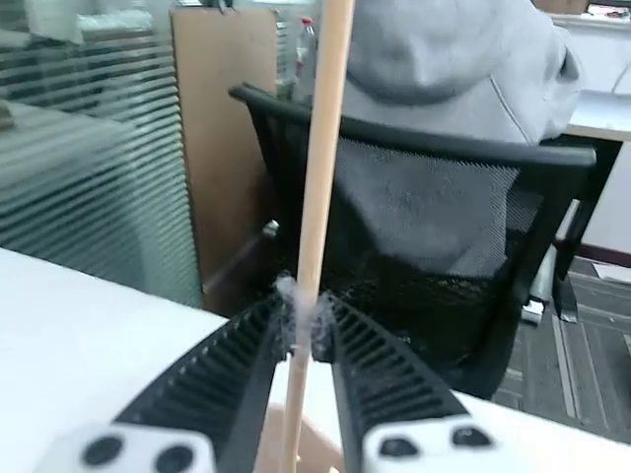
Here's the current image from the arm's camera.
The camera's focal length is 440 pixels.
How far away from the viewer does pixel (387,161) sit (inches)? A rough figure will do.
From the lens, pixel (387,161) is about 25 inches away.

How far away from the viewer does pixel (69,285) sit (inches)? A rough figure will do.
From the lens, pixel (69,285) is about 19 inches away.

How far away from the viewer does pixel (25,391) sit (inches)? A rough figure will do.
From the lens, pixel (25,391) is about 14 inches away.

How far away from the viewer does pixel (601,350) sit (inches)? A rough figure will do.
From the lens, pixel (601,350) is about 57 inches away.

How far away from the viewer does pixel (161,447) sit (inches)? A rough figure will do.
From the lens, pixel (161,447) is about 3 inches away.

